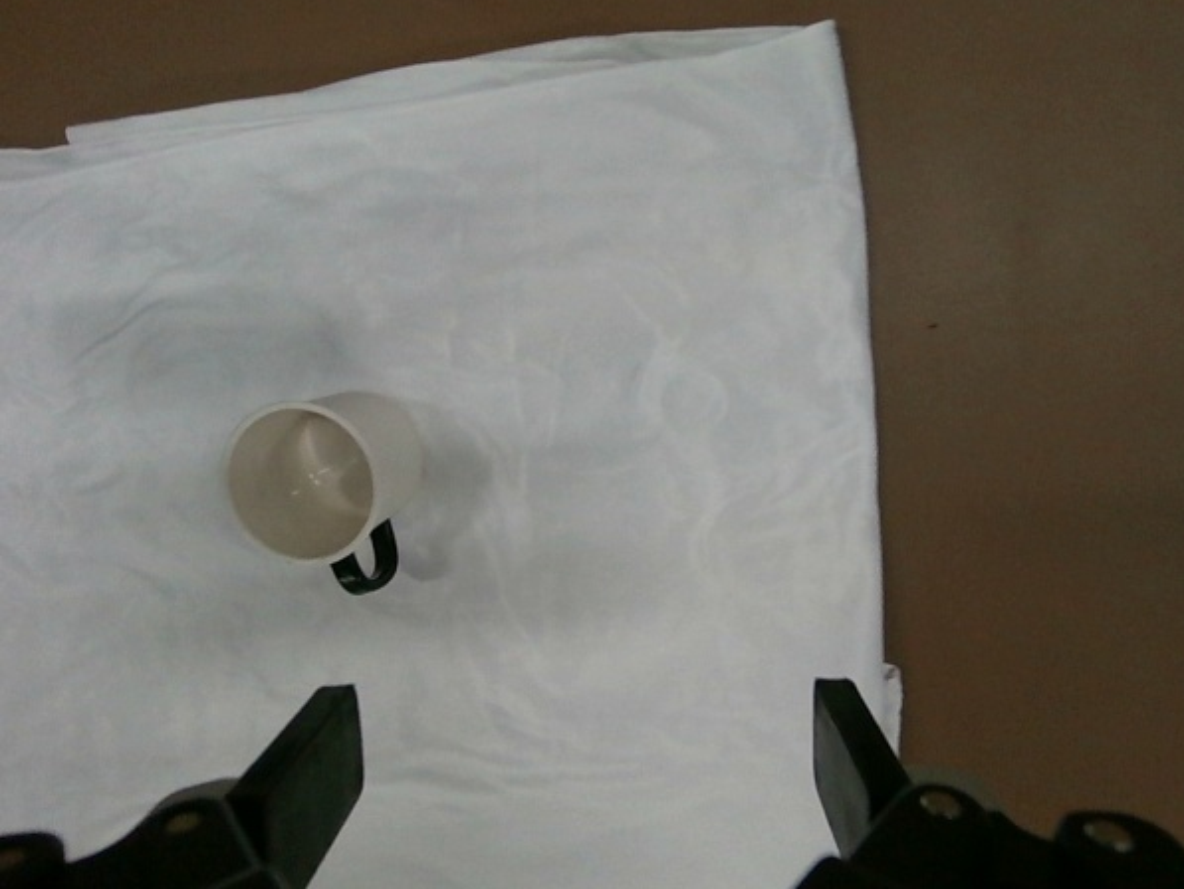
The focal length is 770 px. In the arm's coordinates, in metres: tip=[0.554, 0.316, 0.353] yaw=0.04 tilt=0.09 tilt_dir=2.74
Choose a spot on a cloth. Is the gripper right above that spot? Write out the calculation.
Cloth: at (584, 249)
Where the gripper would land: (660, 466)
Error right in the picture ≈ -0.046 m
Error up in the picture ≈ 0.141 m
Picture right, in the arm's axes = (cos(yaw), sin(yaw)) = (cos(0.04), sin(0.04)) = (0.999, 0.040)
Picture up, in the arm's axes = (-sin(yaw), cos(yaw)) = (-0.040, 0.999)
Move = error right × picture right + error up × picture up = -0.046 × (0.999, 0.040) + 0.141 × (-0.040, 0.999) = (-0.052, 0.139) m
New position = tip + move = (0.554, 0.316) + (-0.052, 0.139) = (0.502, 0.455) m
Length of the move = √((-0.052)² + 0.139²) = 0.148 m
Lined up (within 0.02 m)? 0.148 ≥ 0.02, so no
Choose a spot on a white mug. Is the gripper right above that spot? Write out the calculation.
White mug: at (328, 467)
Where the gripper would land: (660, 466)
Error right in the picture ≈ -0.216 m
Error up in the picture ≈ 0.004 m
Picture right, in the arm's axes = (cos(yaw), sin(yaw)) = (cos(0.04), sin(0.04)) = (0.999, 0.040)
Picture up, in the arm's axes = (-sin(yaw), cos(yaw)) = (-0.040, 0.999)
Move = error right × picture right + error up × picture up = -0.216 × (0.999, 0.040) + 0.004 × (-0.040, 0.999) = (-0.216, -0.005) m
New position = tip + move = (0.554, 0.316) + (-0.216, -0.005) = (0.338, 0.311) m
Length of the move = √((-0.216)² + (-0.005)²) = 0.216 m
Lined up (within 0.02 m)? 0.216 ≥ 0.02, so no
